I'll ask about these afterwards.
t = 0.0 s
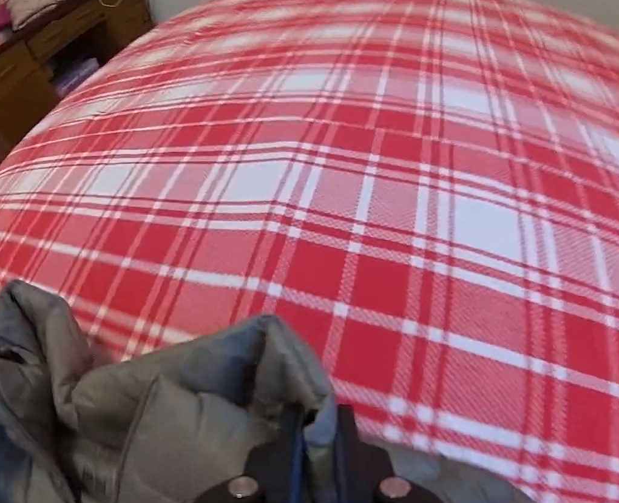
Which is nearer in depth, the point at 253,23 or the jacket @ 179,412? the jacket @ 179,412
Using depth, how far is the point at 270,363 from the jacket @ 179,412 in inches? 1.4 inches
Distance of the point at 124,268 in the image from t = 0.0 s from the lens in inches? 8.9 inches
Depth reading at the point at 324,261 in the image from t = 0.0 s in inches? 8.0 inches
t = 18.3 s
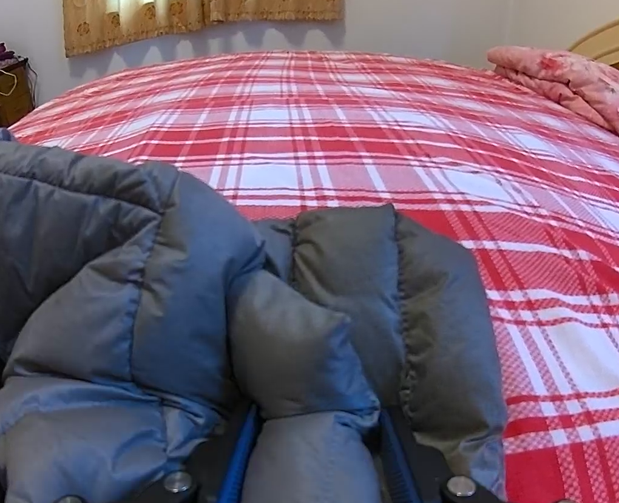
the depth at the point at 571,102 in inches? 29.0 inches
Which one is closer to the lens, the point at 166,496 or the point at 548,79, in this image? the point at 166,496
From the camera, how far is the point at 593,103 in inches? 26.6 inches
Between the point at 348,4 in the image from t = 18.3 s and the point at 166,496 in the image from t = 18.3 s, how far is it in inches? 83.2 inches
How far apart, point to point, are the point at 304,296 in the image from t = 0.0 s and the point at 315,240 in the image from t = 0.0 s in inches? 1.5 inches
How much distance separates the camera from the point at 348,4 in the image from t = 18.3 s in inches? 65.1 inches
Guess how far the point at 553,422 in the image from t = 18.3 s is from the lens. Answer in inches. 4.6 inches
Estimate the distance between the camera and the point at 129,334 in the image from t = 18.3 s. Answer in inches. 3.5 inches
